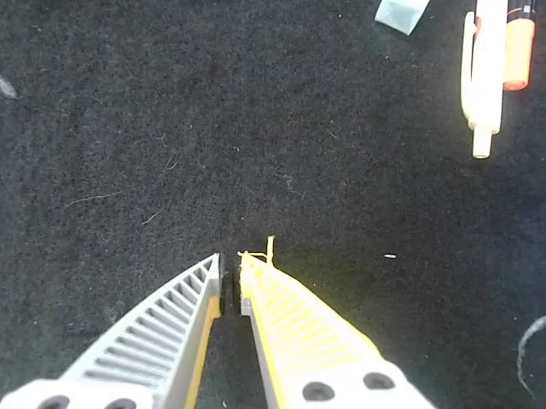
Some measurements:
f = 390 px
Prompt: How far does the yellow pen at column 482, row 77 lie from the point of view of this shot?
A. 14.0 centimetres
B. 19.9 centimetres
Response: A.

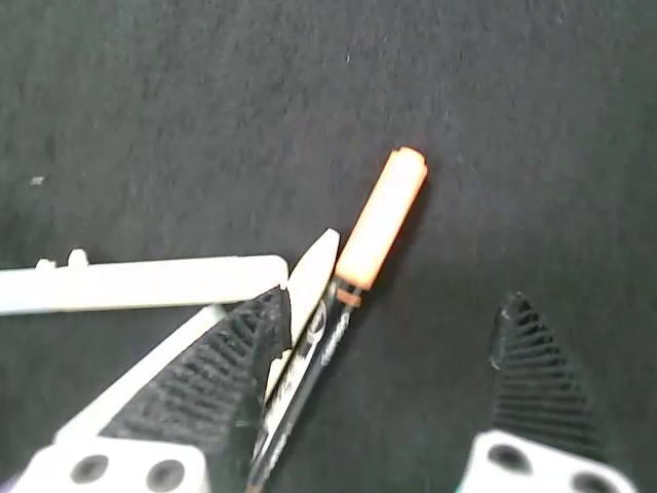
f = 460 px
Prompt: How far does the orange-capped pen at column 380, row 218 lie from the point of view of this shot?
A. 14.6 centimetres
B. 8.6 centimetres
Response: A.

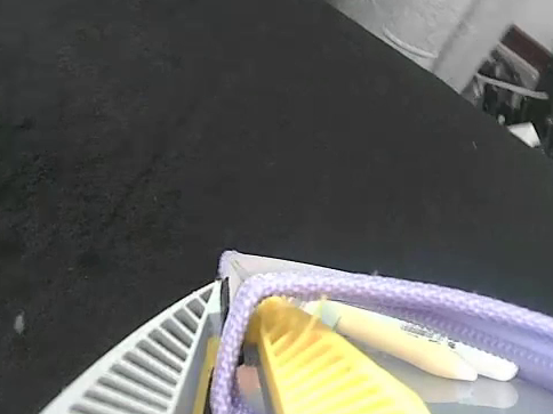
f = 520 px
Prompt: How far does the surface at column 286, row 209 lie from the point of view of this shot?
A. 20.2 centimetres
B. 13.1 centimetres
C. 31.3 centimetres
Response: C.

